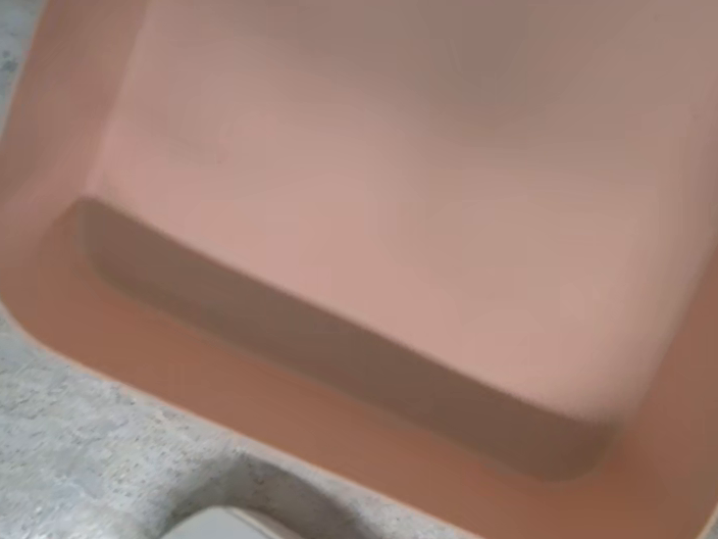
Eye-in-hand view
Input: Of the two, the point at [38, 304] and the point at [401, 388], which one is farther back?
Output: The point at [401, 388], I'd say.
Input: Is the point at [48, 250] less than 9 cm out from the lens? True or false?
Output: false
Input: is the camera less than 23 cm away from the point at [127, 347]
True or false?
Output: true
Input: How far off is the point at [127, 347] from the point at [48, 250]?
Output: Looks like 3.2 cm.
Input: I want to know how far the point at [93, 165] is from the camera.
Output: The camera is 19.1 cm from the point at [93, 165].
